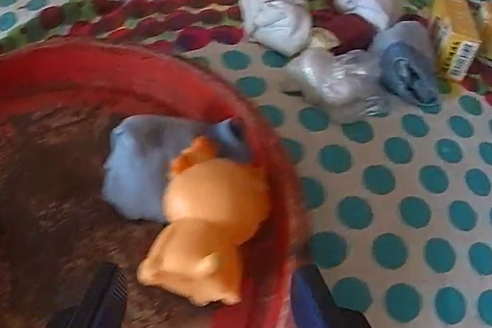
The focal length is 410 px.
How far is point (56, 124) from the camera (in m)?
0.294
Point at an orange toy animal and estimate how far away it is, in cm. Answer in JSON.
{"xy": [215, 202], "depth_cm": 19.5}
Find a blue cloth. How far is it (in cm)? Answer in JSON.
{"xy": [406, 55], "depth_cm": 27.2}
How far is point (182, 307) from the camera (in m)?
0.212
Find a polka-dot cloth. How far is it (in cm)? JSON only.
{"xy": [481, 223], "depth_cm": 23.4}
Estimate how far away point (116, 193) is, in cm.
23.1
